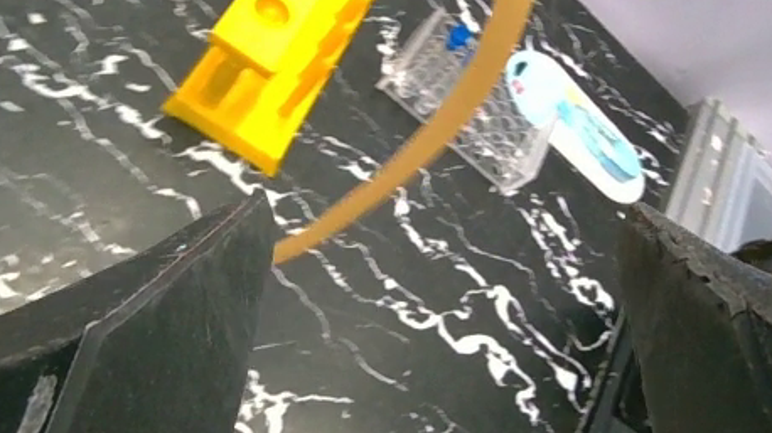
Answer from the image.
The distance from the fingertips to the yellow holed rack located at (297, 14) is twenty-nine centimetres.
